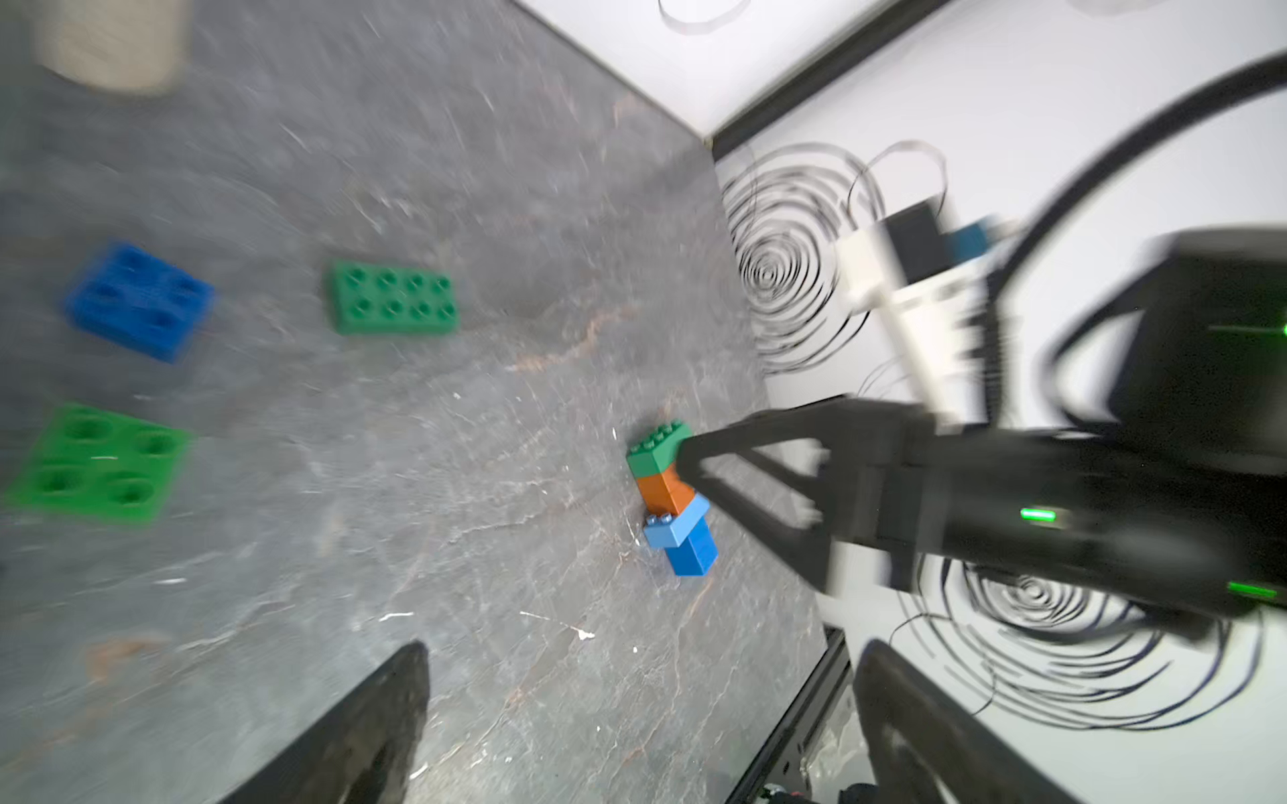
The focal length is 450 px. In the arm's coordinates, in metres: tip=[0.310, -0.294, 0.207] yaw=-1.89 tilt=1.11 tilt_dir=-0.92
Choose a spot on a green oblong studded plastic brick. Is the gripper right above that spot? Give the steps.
Green oblong studded plastic brick: pixel (104, 459)
Spot straight below the gripper: (330, 621)
Error right in the image ≈ -0.089 m
Error up in the image ≈ 0.052 m
Image right, in the arm's axes = (cos(yaw), sin(yaw)) = (cos(-1.89), sin(-1.89)) = (-0.314, -0.949)
Image up, in the arm's axes = (-sin(yaw), cos(yaw)) = (0.949, -0.314)
Move = error right × image right + error up × image up = -0.089 × (-0.314, -0.949) + 0.052 × (0.949, -0.314) = (0.077, 0.068) m
Goal = tip + move = (0.310, -0.294) + (0.077, 0.068) = (0.387, -0.226) m
Length of the move = √(0.077² + 0.068²) = 0.103 m
Lined up (within 0.02 m)? 0.103 ≥ 0.02, so no
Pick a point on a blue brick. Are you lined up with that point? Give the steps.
Blue brick: pixel (136, 303)
Spot straight below the gripper: (330, 621)
Error right in the image ≈ -0.097 m
Error up in the image ≈ 0.113 m
Image right, in the arm's axes = (cos(yaw), sin(yaw)) = (cos(-1.89), sin(-1.89)) = (-0.314, -0.949)
Image up, in the arm's axes = (-sin(yaw), cos(yaw)) = (0.949, -0.314)
Move = error right × image right + error up × image up = -0.097 × (-0.314, -0.949) + 0.113 × (0.949, -0.314) = (0.138, 0.057) m
Goal = tip + move = (0.310, -0.294) + (0.138, 0.057) = (0.448, -0.237) m
Length of the move = √(0.138² + 0.057²) = 0.149 m
Lined up (within 0.02 m)? 0.149 ≥ 0.02, so no
